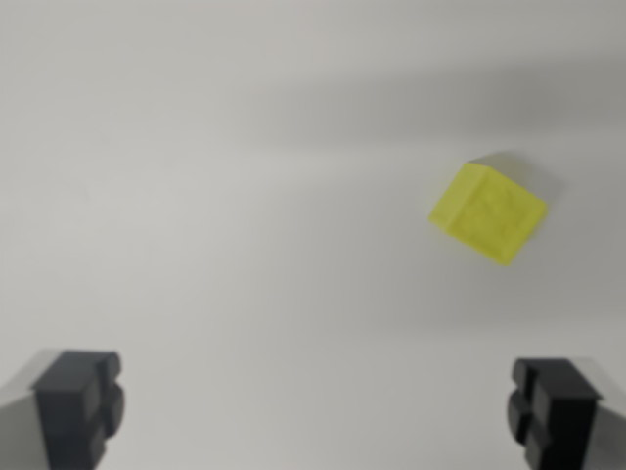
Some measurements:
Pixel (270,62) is 0.000 m above the work surface.
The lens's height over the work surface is 0.412 m.
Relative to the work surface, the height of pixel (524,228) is 0.045 m.
